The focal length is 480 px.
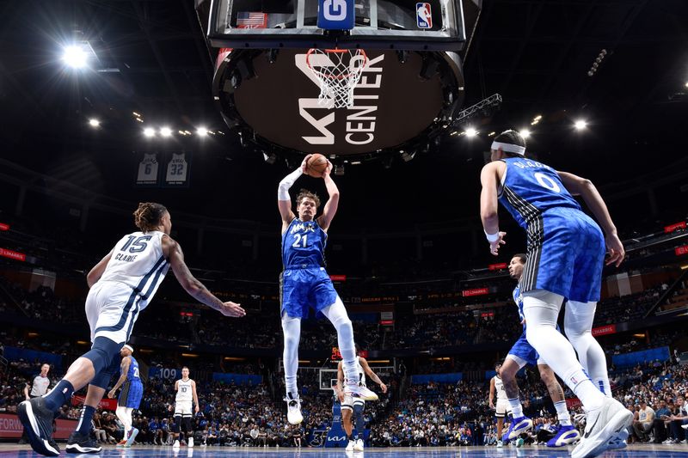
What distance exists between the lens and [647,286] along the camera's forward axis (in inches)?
1308

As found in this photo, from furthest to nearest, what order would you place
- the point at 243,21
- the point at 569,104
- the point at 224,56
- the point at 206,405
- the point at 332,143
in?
1. the point at 206,405
2. the point at 569,104
3. the point at 332,143
4. the point at 224,56
5. the point at 243,21

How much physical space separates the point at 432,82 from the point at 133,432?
33.1 feet

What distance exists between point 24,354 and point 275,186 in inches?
685

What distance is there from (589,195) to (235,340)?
3447cm

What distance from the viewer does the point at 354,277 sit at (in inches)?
1544

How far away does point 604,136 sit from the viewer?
2558 centimetres

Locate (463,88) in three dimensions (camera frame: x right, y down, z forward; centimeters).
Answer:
(228, -270, 917)

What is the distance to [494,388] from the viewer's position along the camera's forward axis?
12406 mm

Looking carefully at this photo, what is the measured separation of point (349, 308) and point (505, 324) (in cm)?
1252

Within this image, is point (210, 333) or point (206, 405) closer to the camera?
point (206, 405)

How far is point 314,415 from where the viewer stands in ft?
92.0

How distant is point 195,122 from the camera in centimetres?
2250

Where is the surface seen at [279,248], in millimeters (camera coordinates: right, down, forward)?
(-5456, 1662, 40250)

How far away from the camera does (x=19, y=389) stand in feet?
64.3

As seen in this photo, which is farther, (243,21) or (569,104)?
(569,104)

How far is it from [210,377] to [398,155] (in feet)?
90.5

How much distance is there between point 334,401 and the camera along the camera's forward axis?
97.2 ft

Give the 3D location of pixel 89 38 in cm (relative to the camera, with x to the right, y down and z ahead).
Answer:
(-918, -690, 1731)

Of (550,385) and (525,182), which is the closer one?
(525,182)

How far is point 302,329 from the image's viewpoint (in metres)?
37.8

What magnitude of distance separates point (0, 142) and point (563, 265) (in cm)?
3164

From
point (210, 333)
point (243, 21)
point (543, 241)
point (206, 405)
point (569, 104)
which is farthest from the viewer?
point (210, 333)
